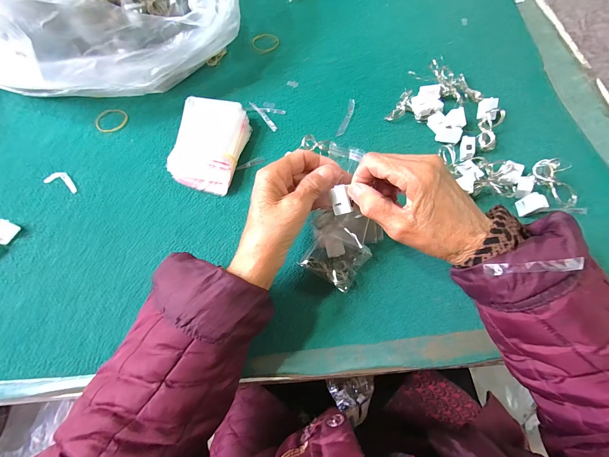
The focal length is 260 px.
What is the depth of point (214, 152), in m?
0.324
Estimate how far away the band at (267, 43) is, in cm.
43.6
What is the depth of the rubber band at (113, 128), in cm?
38.6
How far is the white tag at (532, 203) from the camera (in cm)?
30.0
